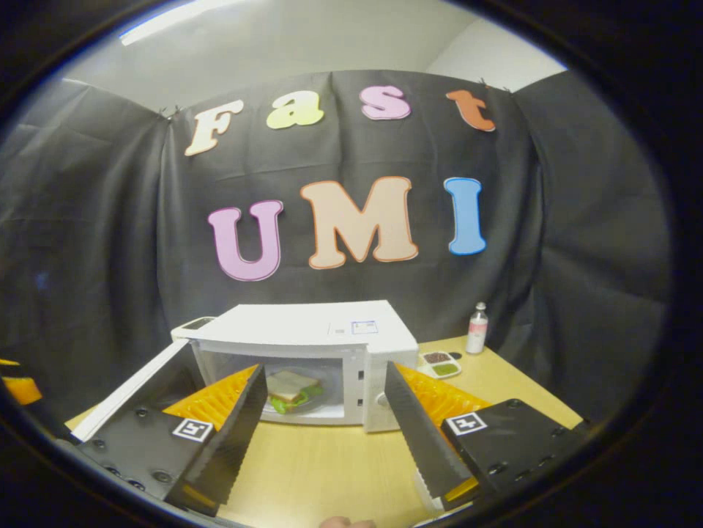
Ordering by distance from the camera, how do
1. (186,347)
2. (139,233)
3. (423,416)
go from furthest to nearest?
(139,233) → (186,347) → (423,416)

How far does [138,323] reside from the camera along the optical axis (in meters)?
0.597

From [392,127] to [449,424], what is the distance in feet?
3.012

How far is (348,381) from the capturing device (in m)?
0.370

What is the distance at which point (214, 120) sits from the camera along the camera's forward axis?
69.7 centimetres

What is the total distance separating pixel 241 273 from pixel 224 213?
0.255 meters

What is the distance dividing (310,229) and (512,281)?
32.85 inches

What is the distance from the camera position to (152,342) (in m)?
0.648

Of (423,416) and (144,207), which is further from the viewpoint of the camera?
(144,207)

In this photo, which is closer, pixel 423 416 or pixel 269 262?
pixel 423 416

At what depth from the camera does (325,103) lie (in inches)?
27.77

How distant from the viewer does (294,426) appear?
389 millimetres

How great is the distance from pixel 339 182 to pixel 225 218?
0.424m

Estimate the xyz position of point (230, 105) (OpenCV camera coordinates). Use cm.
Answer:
(-48.9, -79.6, 69.1)

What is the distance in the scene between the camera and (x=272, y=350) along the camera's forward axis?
35.3 cm

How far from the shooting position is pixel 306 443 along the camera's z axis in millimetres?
335

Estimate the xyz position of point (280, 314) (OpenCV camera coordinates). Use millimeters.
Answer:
(-160, 133, 513)

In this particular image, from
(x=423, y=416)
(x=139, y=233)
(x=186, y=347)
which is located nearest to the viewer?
(x=423, y=416)

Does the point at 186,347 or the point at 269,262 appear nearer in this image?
the point at 186,347

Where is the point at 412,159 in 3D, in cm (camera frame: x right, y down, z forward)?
(22.5, -41.1, 73.3)

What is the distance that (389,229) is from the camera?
760 millimetres

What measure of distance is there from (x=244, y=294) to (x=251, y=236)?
0.776 ft

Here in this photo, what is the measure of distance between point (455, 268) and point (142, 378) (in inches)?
35.57
